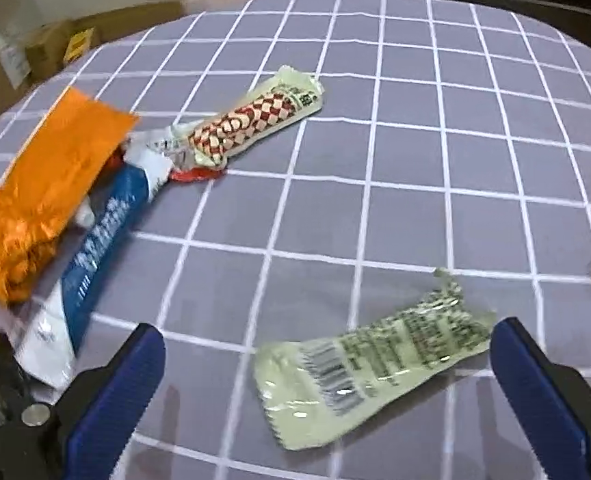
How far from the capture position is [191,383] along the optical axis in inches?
5.13

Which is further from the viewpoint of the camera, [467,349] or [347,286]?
[347,286]

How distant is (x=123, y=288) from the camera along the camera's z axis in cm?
15.3

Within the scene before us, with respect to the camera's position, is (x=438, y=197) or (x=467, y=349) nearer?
(x=467, y=349)

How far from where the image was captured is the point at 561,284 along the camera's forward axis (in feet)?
0.443

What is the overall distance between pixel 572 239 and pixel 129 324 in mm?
175

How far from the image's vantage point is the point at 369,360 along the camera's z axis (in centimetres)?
12.8

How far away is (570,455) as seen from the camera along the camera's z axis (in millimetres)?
61

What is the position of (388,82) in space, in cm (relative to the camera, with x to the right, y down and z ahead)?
(4.9, -8.3, 20.9)

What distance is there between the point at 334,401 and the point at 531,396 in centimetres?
6.0

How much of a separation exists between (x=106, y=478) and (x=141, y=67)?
0.786 ft

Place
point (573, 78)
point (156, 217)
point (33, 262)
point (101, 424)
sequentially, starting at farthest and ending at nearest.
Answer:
1. point (573, 78)
2. point (156, 217)
3. point (33, 262)
4. point (101, 424)

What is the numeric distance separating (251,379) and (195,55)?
0.202m

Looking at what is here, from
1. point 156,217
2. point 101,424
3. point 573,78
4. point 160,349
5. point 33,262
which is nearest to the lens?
point 101,424

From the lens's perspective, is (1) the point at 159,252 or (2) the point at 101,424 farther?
(1) the point at 159,252

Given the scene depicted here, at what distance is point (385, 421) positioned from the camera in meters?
0.118

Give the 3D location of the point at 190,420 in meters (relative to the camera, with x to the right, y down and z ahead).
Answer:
(-0.034, 0.058, 0.123)

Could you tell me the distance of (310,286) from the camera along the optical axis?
0.147m

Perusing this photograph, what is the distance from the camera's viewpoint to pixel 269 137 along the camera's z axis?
19.2cm

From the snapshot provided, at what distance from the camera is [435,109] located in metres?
0.194

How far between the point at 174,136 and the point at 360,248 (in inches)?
4.03

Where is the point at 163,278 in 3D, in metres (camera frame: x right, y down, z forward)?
(-0.050, 0.015, 0.154)

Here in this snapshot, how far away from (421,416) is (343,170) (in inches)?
4.09
